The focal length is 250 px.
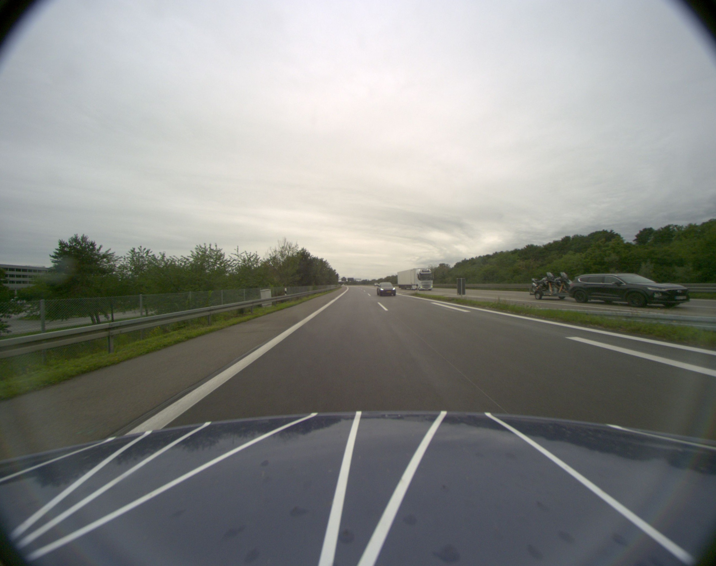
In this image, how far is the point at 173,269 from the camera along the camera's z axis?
21577 mm

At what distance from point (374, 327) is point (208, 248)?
20.3 meters

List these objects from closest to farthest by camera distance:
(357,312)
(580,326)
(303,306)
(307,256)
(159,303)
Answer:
(580,326) < (357,312) < (303,306) < (159,303) < (307,256)

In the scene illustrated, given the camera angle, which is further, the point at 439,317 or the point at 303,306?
the point at 303,306

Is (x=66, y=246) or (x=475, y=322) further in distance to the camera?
(x=66, y=246)

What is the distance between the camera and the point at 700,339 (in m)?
5.50

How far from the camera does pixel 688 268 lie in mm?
18661

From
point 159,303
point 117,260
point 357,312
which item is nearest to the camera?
point 357,312

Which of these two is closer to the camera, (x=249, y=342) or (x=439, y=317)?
(x=249, y=342)

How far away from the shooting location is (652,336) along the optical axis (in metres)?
6.22

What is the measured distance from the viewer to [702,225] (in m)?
40.4

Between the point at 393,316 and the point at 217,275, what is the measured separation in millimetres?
18403

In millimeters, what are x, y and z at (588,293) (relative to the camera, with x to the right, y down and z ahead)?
(13011, 417, 14289)

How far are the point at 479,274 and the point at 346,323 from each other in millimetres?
42381

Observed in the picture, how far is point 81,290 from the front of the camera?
2789cm

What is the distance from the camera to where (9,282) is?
2893 cm

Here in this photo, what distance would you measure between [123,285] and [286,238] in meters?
24.1

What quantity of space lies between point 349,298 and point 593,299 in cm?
1931

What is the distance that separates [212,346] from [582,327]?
11.3 meters

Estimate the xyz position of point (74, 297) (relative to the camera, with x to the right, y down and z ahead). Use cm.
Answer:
(-3073, 124, 2715)

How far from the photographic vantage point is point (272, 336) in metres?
8.35

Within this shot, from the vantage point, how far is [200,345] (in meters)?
7.49

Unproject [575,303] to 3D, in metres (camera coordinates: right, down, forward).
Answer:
(13.13, 1.08, 15.29)
